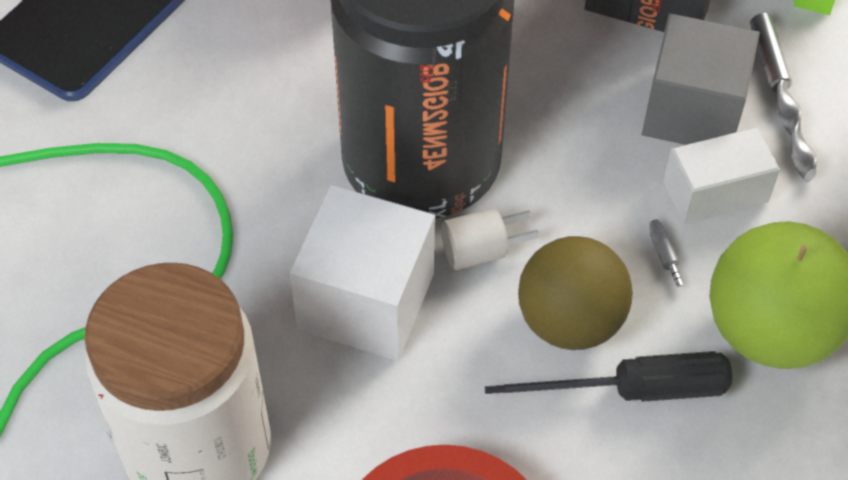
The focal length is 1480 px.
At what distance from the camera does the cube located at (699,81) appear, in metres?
0.78
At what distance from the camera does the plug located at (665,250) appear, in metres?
0.77
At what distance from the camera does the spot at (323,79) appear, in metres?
0.84
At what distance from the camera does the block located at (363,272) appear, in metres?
0.71
